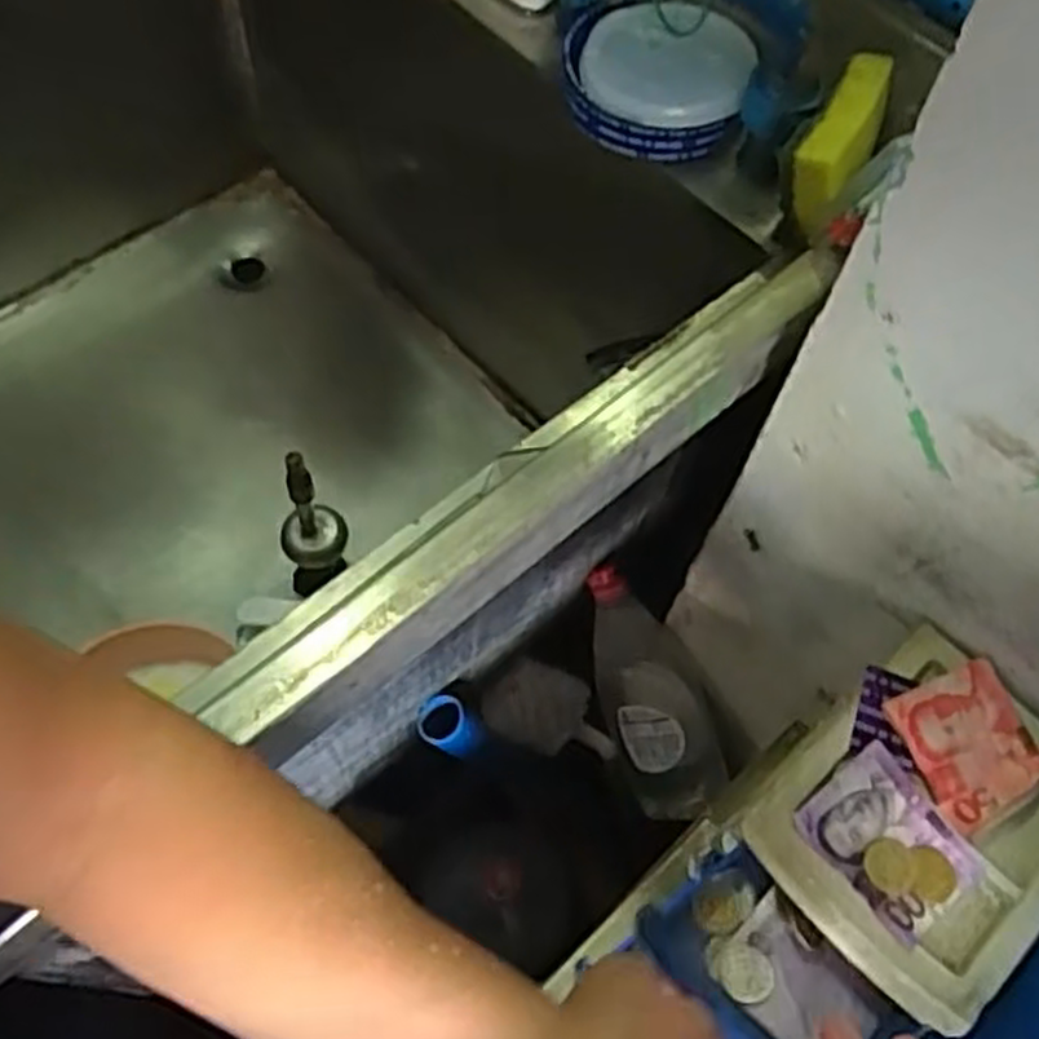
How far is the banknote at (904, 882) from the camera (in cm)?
50.1
